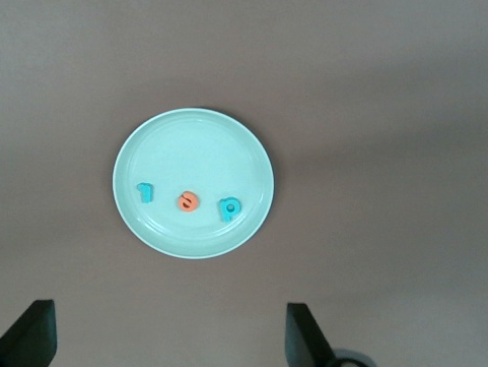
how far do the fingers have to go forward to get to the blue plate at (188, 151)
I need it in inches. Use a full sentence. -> Along the tool axis, the blue plate at (188, 151) sits beyond the tool tip by 13.2 in.
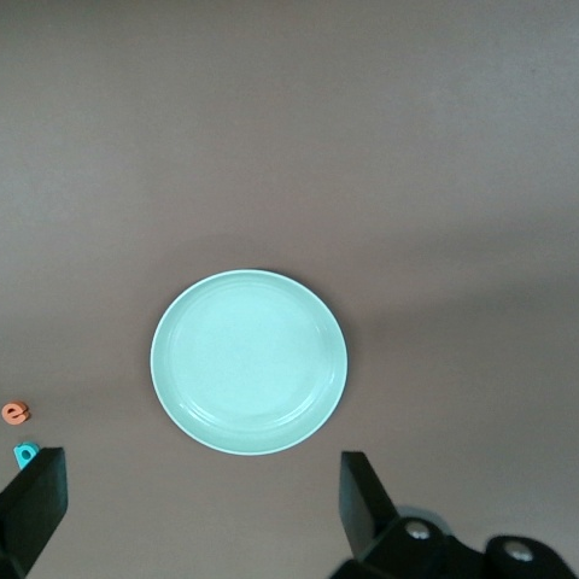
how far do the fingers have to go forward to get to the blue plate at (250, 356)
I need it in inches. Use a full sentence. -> Along the tool axis, the blue plate at (250, 356) sits beyond the tool tip by 12.7 in.
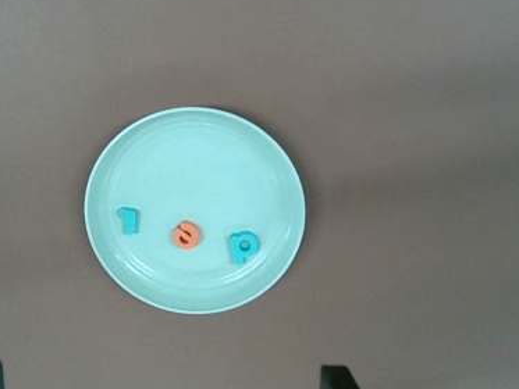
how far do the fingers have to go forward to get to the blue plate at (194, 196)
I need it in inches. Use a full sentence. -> Along the tool axis, the blue plate at (194, 196) sits beyond the tool tip by 13.4 in.
